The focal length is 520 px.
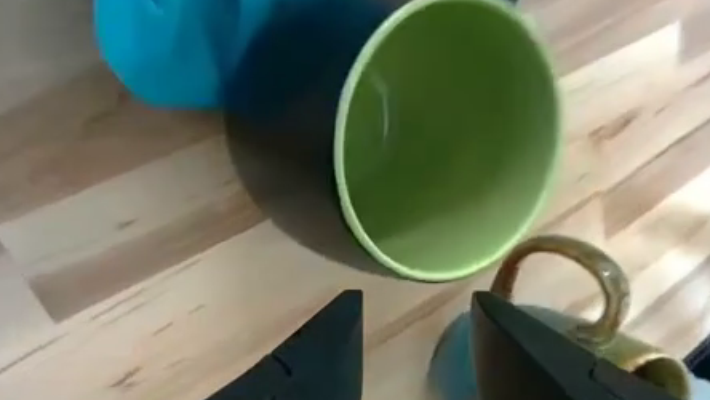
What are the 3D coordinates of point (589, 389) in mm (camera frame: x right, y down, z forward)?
(30, 24, 63)

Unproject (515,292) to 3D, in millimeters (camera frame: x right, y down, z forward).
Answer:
(113, 64, 355)

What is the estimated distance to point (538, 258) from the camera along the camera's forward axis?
357mm

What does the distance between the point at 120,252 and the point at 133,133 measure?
4.9 cm

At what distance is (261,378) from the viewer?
0.222 ft

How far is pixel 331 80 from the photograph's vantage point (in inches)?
5.75

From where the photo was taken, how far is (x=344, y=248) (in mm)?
165

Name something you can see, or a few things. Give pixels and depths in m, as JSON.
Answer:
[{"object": "mug", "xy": [446, 136], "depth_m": 0.222}]

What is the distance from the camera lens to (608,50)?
0.34 m

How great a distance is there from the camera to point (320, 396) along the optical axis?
62 millimetres

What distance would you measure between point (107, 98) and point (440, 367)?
241 millimetres

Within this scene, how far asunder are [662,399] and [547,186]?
135mm

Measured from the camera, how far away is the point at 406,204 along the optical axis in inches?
8.65

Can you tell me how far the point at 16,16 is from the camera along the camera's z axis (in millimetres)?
186

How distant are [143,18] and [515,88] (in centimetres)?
13.2

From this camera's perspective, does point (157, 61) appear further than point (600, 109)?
No

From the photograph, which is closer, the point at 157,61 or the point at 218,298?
the point at 157,61
